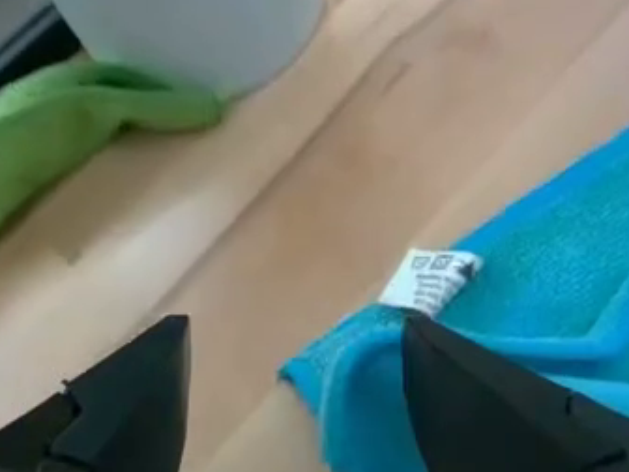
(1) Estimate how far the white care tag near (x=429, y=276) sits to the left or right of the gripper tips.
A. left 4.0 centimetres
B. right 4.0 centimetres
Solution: B.
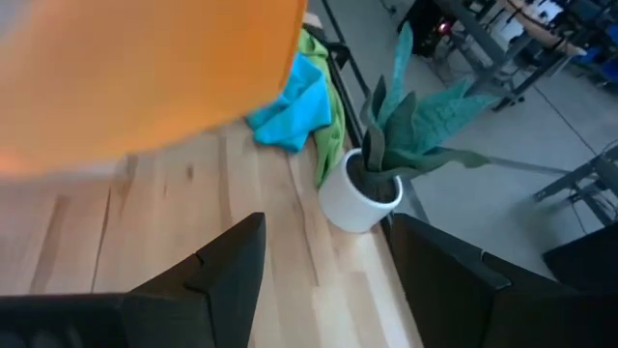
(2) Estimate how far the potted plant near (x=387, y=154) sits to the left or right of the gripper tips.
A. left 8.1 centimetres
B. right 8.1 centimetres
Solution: B.
